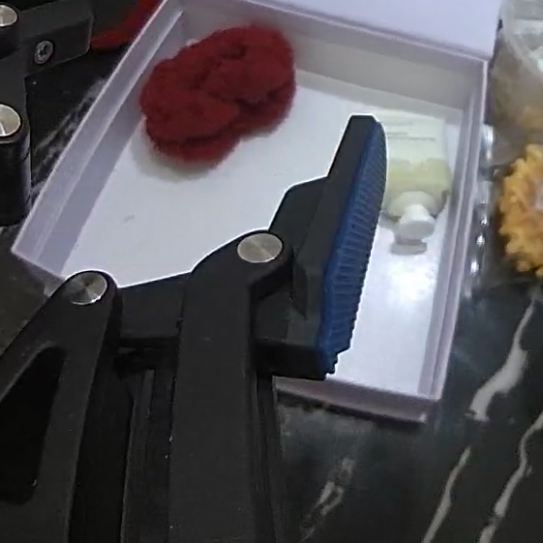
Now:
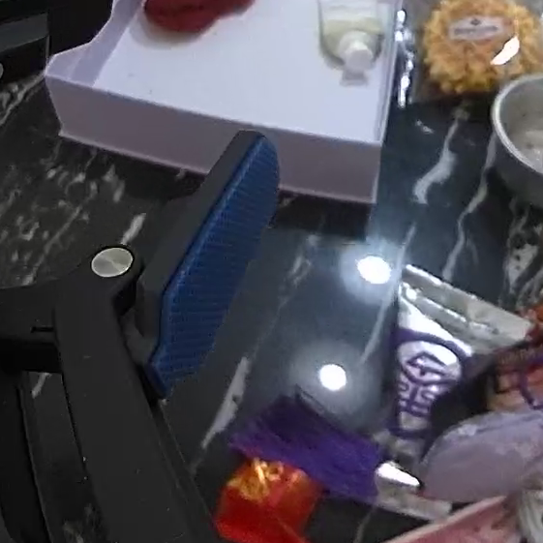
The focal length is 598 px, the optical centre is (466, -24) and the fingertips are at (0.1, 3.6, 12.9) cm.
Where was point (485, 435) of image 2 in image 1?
out of view
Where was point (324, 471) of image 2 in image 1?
out of view
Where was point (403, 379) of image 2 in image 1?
out of view
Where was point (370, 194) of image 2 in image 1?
[418, 410]
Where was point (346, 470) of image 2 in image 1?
out of view
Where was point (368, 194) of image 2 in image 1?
[416, 410]
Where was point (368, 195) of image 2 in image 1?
[416, 411]
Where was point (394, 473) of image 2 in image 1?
out of view
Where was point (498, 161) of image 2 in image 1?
out of view
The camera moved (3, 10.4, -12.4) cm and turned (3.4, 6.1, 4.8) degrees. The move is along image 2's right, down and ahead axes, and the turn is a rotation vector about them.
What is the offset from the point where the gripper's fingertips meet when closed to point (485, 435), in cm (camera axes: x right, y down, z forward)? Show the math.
Match in image 1: out of view, so can't triangulate
Depth ≈ 18.7 cm
Right of the camera ≈ 0.8 cm
Down from the camera ≈ 18.3 cm
Offset = (right, down, depth) - fingertips = (0.8, 18.3, 18.7) - (0.1, 3.6, 12.9) = (0.7, 14.7, 5.8) cm
Between the fingers? no
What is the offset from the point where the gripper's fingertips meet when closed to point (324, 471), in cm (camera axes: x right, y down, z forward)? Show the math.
Match in image 1: out of view, so can't triangulate
Depth ≈ 18.7 cm
Right of the camera ≈ -6.1 cm
Down from the camera ≈ 21.5 cm
Offset = (right, down, depth) - fingertips = (-6.1, 21.5, 18.7) - (0.1, 3.6, 12.9) = (-6.2, 17.9, 5.8) cm
Between the fingers? no
